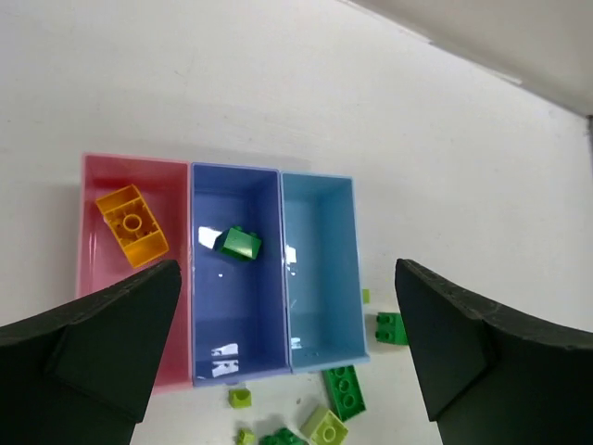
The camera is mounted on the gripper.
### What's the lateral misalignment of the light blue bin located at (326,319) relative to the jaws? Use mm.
right: 35

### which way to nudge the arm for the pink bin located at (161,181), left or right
left

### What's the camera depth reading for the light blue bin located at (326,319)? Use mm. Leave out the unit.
375

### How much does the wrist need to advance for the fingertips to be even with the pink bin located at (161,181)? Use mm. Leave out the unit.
147

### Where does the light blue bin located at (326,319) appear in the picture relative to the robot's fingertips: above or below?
below

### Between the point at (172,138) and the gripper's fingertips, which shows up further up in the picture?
the point at (172,138)

